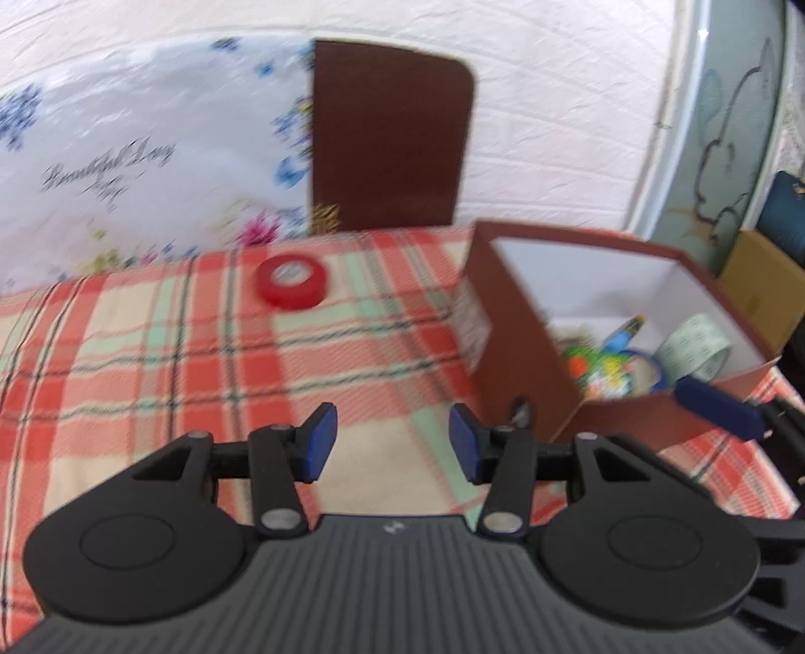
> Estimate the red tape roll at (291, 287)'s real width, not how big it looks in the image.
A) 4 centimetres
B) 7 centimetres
B
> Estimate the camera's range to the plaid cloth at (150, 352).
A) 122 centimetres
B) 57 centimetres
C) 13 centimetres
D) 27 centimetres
D
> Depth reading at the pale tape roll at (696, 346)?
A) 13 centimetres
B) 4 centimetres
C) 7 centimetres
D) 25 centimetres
D
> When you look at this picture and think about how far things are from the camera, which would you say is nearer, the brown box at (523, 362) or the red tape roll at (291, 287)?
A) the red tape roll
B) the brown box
B
